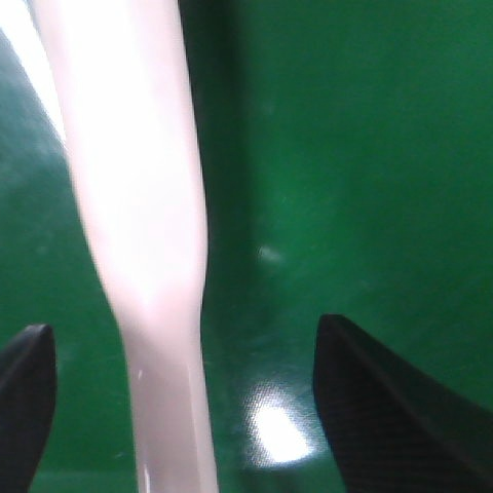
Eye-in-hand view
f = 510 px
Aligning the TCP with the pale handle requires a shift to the left.
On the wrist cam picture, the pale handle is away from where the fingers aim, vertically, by 0.067 meters up.
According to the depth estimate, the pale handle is 0.143 meters from the camera.
